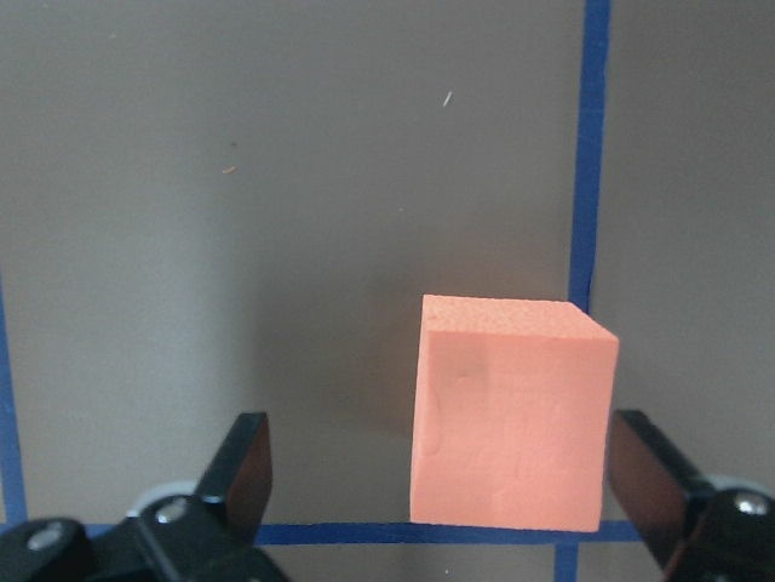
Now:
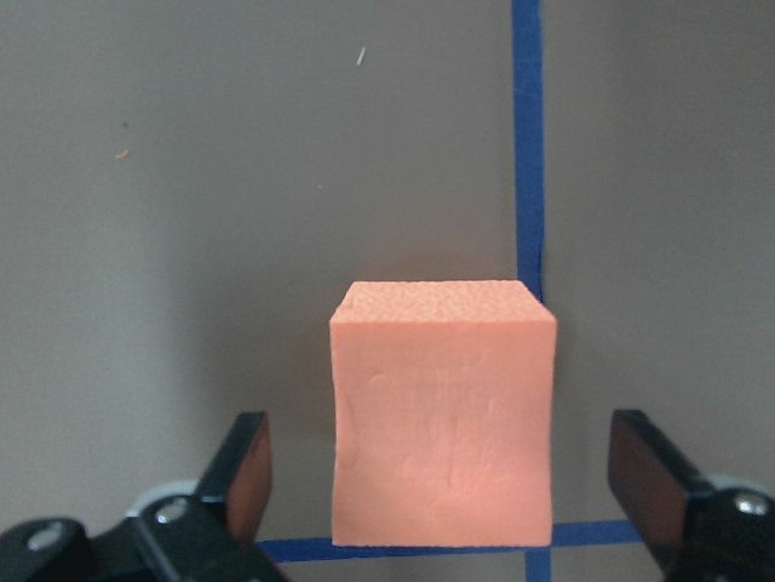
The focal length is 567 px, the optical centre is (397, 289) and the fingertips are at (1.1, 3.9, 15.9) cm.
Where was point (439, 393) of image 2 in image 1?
[514, 396]
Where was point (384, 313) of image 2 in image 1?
[469, 324]
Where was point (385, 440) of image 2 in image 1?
[465, 433]
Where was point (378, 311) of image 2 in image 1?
[462, 322]
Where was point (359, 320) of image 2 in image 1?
[451, 329]
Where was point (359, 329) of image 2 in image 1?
[451, 337]
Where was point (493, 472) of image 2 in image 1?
[554, 466]
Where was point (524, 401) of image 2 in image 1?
[586, 407]
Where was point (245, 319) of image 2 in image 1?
[319, 323]
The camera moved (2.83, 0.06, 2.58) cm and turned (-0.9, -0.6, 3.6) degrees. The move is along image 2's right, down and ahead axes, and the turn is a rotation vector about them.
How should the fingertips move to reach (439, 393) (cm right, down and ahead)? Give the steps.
In image 1: (514, 396)
Lens distortion: small
With the camera's turn undone = (514, 396) rotated by (0.9, 0.6, -3.6) degrees = (526, 379)
Parallax in x = 526 − 439 = 87 px
Pixels from centre = 526 − 397 = 129 px
Depth = (focal length × move right − pixels from centre × move ahead) / parallax = (567 × 2.83 − 129 × 2.58) / 87 = (1604.61 − 332.82) / 87 = 1271.79 / 87 = 14.6 cm
Right of the camera = (x − centre x) × depth / focal length = (439 − 397) × 14.6 / 567 = 1.1 cm
Down from the camera = (y − centre y) × depth / focal length = (393 − 289) × 14.6 / 567 = 2.7 cm
From the fingertips = (right, down, depth) − fingertips = (1.1, 2.7, 14.6) − (1.1, 3.9, 15.9) = (0.0, -1.2, -1.3) cm
Between the fingers? maybe
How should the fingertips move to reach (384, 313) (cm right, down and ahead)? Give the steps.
In image 1: (469, 324)
Lens distortion: small
With the camera's turn undone = (469, 324) rotated by (0.9, 0.6, -3.6) degrees = (477, 310)
Parallax in x = 477 − 384 = 93 px
Pixels from centre = 477 − 397 = 80 px
Depth = (focal length × move right − pixels from centre × move ahead) / parallax = (567 × 2.83 − 80 × 2.58) / 93 = (1604.61 − 206.4) / 93 = 1398.21 / 93 = 15.0 cm
Right of the camera = (x − centre x) × depth / focal length = (384 − 397) × 15.0 / 567 = -0.3 cm
Down from the camera = (y − centre y) × depth / focal length = (313 − 289) × 15.0 / 567 = 0.6 cm
From the fingertips = (right, down, depth) − fingertips = (-0.3, 0.6, 15.0) − (1.1, 3.9, 15.9) = (-1.4, -3.3, -0.9) cm
Between the fingers? no
